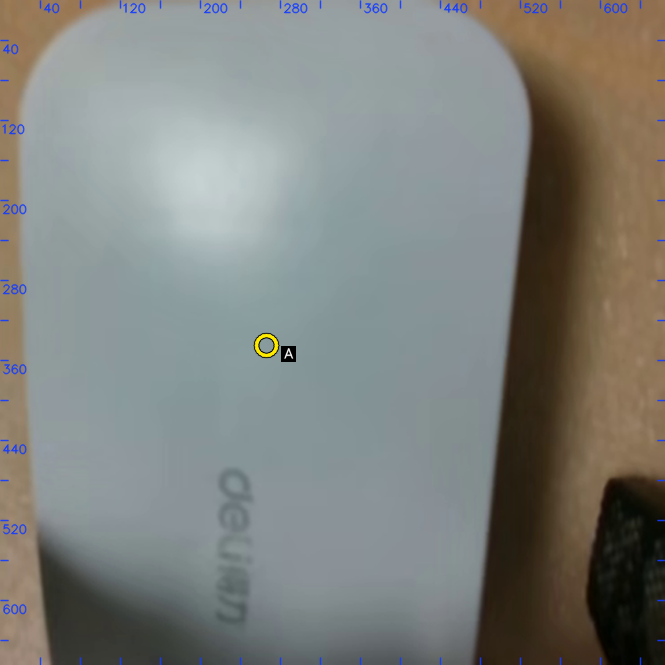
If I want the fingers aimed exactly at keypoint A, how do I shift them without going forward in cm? Adjust 0.1 centimeters left and 3.6 centimeters up.
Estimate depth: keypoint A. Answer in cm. Approximately 9.8 centimeters.
